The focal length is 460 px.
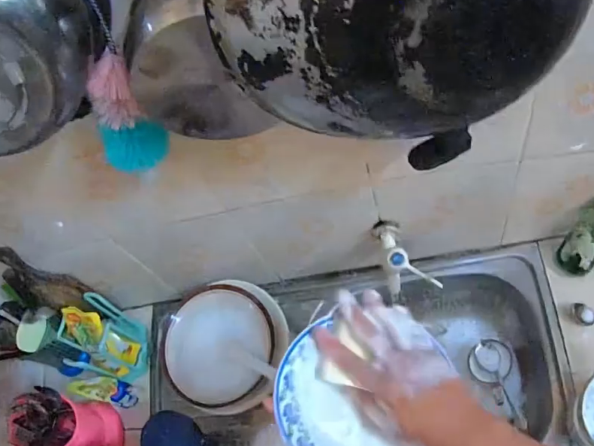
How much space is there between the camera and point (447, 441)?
0.377 metres

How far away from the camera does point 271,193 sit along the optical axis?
616 millimetres

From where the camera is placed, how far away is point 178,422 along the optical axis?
2.101 feet

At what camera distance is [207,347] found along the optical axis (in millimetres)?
721

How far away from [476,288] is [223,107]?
63.5 centimetres

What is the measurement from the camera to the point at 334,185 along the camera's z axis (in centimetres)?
60.2

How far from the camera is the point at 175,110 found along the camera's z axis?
14.55 inches

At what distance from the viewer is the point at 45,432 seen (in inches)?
26.62

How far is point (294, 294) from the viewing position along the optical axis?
826 mm

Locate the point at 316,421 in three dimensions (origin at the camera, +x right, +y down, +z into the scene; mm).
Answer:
(17, 207, 456)

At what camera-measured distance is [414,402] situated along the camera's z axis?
40.3cm

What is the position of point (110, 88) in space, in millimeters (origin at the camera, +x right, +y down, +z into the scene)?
(-161, -116, 361)

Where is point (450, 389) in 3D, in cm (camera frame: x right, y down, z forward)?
(14.3, 15.7, 40.0)
